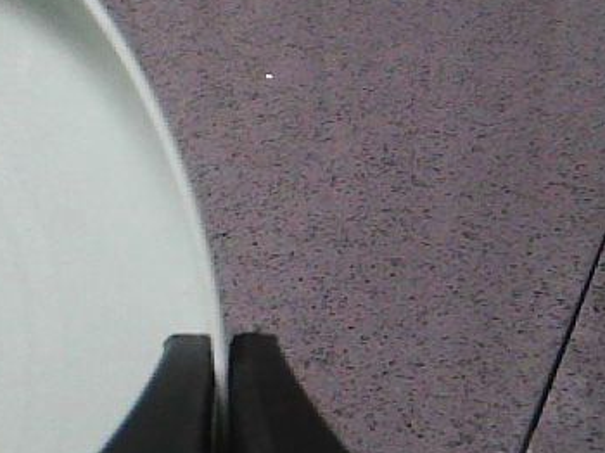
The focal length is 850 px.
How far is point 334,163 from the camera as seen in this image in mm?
472

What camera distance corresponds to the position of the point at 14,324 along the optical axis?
14.1cm

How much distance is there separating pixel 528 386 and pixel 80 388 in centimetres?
25.5

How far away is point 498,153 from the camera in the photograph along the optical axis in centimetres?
46.9

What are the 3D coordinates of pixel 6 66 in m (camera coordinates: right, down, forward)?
(-0.051, -0.027, 0.142)

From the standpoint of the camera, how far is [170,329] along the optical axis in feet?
0.441

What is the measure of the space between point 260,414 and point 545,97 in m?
0.446

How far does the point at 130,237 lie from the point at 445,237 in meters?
0.302

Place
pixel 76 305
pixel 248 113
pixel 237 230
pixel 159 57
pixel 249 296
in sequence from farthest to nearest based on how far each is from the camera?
pixel 159 57 → pixel 248 113 → pixel 237 230 → pixel 249 296 → pixel 76 305

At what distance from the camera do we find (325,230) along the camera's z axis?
0.431 meters

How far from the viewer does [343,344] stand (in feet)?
1.236

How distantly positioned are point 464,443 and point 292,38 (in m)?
0.326

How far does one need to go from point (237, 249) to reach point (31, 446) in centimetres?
28.6

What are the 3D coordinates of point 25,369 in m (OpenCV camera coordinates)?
(-0.046, 0.024, 0.141)

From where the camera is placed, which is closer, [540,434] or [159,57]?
[540,434]

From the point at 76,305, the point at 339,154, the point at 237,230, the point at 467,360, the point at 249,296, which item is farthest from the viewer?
the point at 339,154

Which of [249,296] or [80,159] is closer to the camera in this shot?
[80,159]

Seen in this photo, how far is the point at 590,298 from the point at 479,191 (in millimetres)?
82

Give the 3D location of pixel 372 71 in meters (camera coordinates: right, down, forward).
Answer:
(0.044, -0.098, 0.539)

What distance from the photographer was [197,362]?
0.105 metres

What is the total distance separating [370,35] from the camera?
572 mm

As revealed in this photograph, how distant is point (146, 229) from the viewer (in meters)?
0.137

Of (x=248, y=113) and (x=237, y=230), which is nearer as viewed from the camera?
(x=237, y=230)
